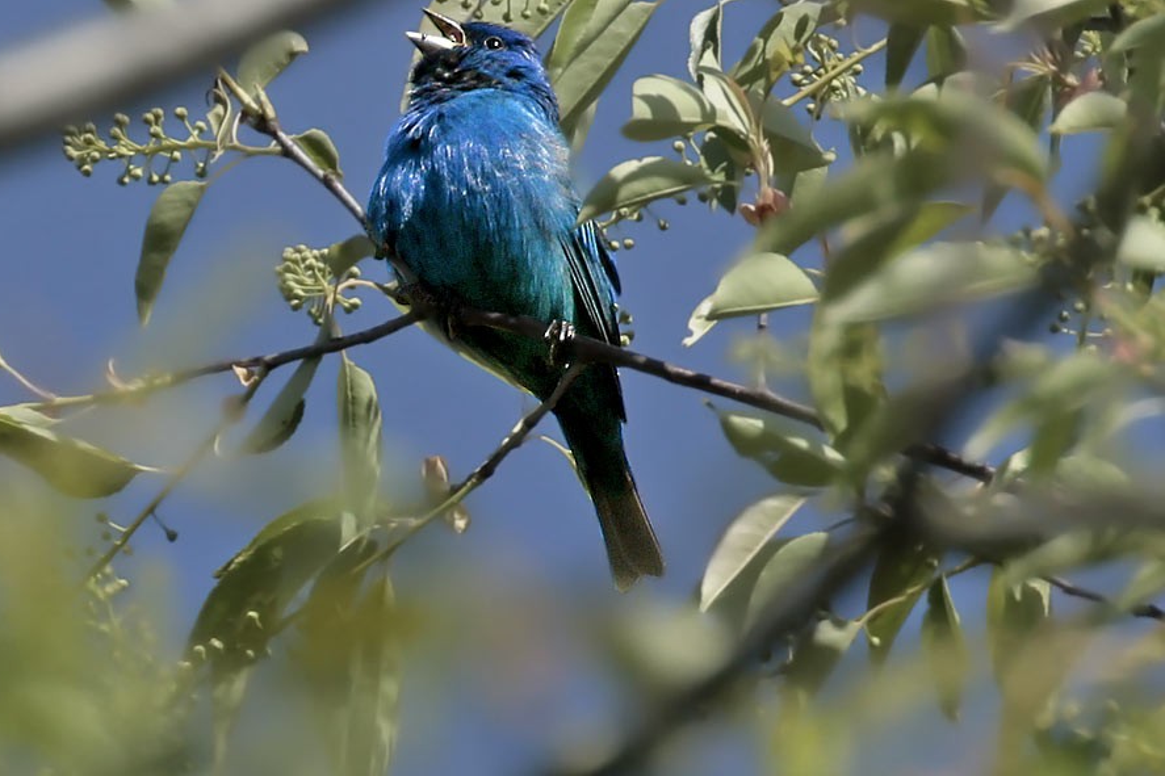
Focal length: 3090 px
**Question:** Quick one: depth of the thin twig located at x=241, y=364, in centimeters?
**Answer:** 58.8 centimeters.

